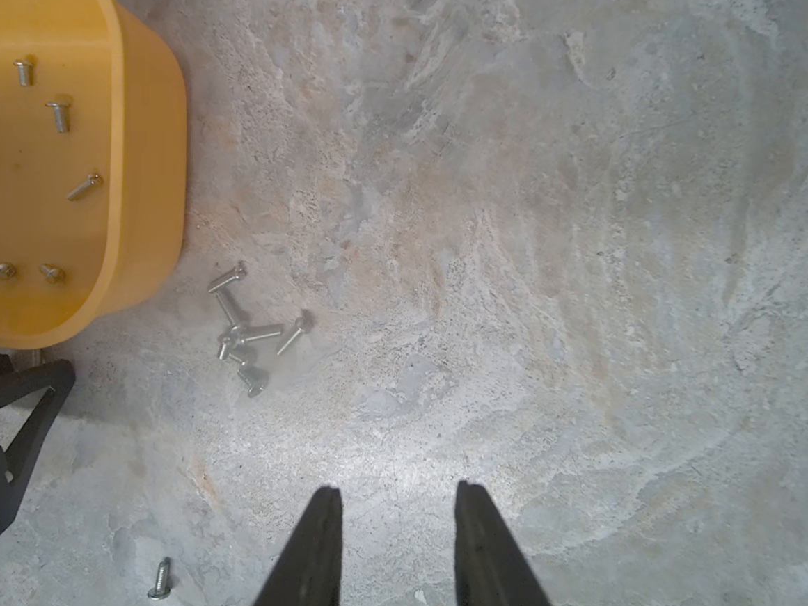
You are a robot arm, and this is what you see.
Query: Measure the gap from the fingertips to the stray screw at (234,273).
Result: 187 millimetres
